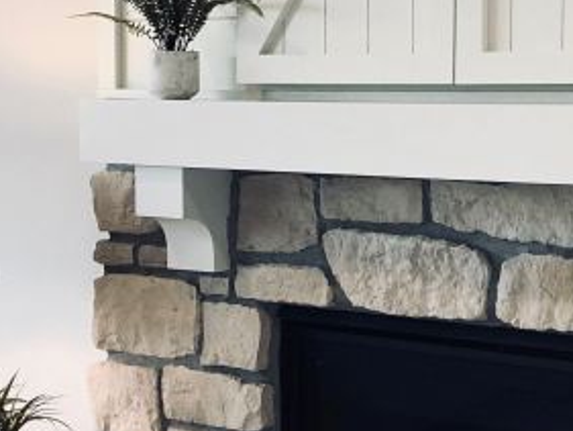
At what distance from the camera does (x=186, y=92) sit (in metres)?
3.01

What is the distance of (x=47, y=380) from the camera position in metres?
3.71

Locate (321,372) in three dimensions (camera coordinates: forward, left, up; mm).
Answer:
(3109, -70, -315)

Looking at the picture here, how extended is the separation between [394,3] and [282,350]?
0.75 meters

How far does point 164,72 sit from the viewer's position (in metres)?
2.99

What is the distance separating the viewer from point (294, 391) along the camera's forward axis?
3135 millimetres

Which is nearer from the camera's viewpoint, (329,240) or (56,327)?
(329,240)

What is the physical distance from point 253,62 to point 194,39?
18 centimetres

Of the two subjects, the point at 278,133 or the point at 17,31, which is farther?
the point at 17,31

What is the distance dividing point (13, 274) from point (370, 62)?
1290mm

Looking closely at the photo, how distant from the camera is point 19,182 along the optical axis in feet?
12.3

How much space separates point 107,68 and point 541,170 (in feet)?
3.73

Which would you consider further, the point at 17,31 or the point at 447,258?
the point at 17,31

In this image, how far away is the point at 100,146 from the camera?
3054 mm

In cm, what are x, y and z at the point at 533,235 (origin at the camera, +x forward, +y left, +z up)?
(272, -44, -4)

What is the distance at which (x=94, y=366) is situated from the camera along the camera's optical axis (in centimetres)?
335

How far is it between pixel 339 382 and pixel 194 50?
0.73m

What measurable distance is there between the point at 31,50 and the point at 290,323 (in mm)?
1017

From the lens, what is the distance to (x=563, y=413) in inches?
110

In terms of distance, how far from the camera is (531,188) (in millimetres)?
2717

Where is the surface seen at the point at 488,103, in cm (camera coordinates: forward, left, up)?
(278, -36, 20)
